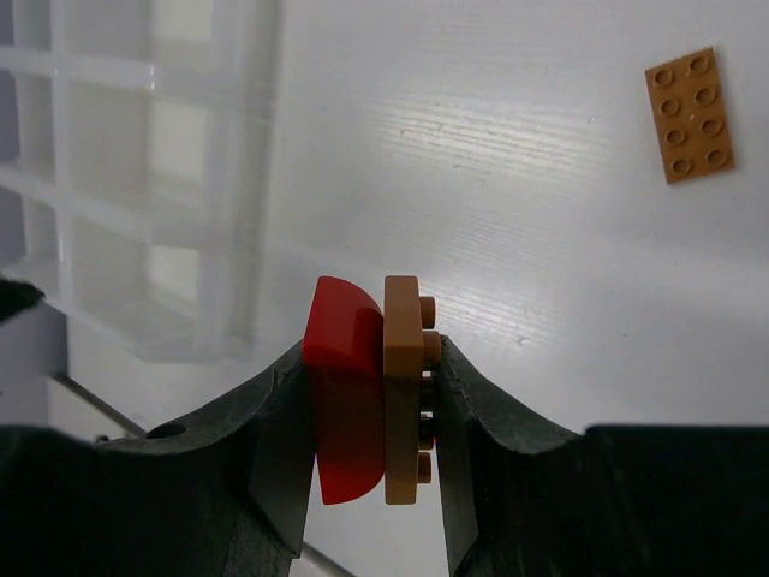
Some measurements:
What is the true length of the smaller orange lego seen at (x=685, y=84), not its size in pixels? In cm, please. No need to be exact. -> 6 cm
How far into the scene is the smaller orange lego seen at (x=685, y=84), counting from the camera? In cm, please. No need to be exact. -> 25 cm
